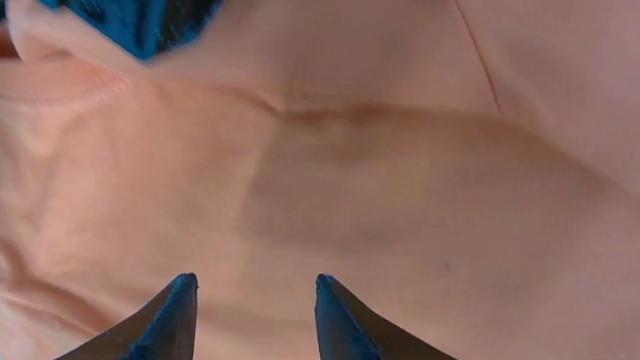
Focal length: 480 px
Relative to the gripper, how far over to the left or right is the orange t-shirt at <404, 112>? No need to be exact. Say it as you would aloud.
five centimetres right
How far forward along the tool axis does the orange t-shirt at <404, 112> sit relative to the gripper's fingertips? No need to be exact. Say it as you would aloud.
five centimetres
